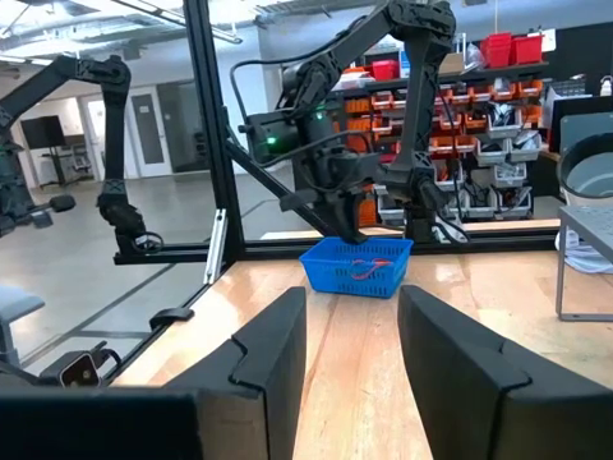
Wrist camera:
Question: please estimate depth for the wooden table located at x=501, y=300
[a] 54.8 centimetres [b] 36.8 centimetres [c] 81.8 centimetres [d] 24.7 centimetres
Answer: a

Question: Range to the surface at x=405, y=437?
[a] 34.2 centimetres [b] 19.6 centimetres
Answer: a

Question: Find which of the surface at x=303, y=427 and the blue basket located at x=356, y=267 lies farther from the camera.
[a] the blue basket located at x=356, y=267 [b] the surface at x=303, y=427
Answer: a

Question: Which is nearer to the camera, would you say: the surface at x=362, y=392 or the surface at x=59, y=326?
[a] the surface at x=59, y=326 [b] the surface at x=362, y=392
Answer: b

Question: Give me the range from the camera to the surface at x=259, y=170.
[a] 76.5 centimetres [b] 42.3 centimetres
Answer: a

Question: Please determine whether the surface at x=586, y=202 is closer to the camera than the surface at x=353, y=408.
[a] No [b] Yes
Answer: a

Question: Q: distance between the wooden table located at x=501, y=300 and the blue basket located at x=356, y=267?
[a] 19.9 centimetres [b] 36.4 centimetres [c] 66.7 centimetres
Answer: a

